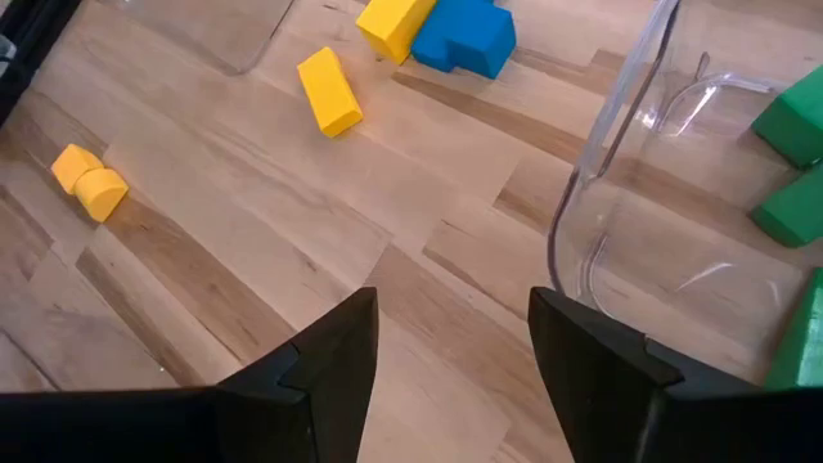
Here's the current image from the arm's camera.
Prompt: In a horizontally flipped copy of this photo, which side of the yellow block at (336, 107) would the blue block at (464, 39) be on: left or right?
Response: left

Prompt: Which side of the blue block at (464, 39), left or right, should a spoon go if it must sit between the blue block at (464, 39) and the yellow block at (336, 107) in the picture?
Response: left

